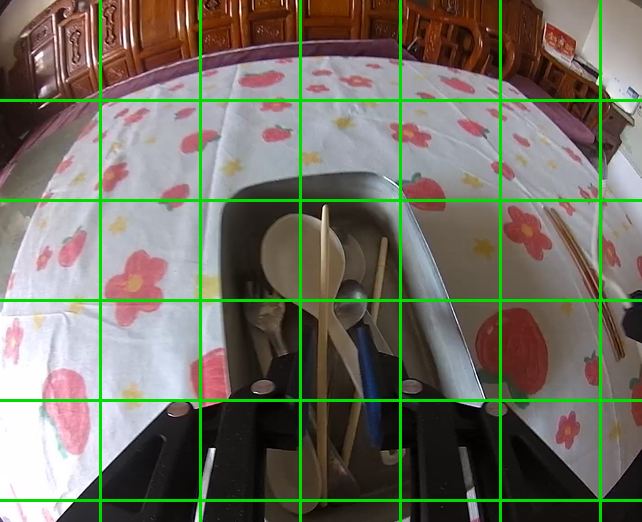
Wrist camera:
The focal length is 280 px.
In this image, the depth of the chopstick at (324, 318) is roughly 0.16 metres.
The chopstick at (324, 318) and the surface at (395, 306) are 0.06 metres apart.
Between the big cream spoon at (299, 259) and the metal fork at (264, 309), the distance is 0.04 metres.
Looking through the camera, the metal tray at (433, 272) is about 0.15 metres away.
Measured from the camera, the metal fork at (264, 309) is 0.17 metres away.
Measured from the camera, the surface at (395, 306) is 0.19 metres away.
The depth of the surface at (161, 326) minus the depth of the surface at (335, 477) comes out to 0.06 metres.
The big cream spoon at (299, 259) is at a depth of 0.18 metres.
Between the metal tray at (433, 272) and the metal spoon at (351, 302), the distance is 0.06 metres.
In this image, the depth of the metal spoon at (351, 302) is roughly 0.19 metres.
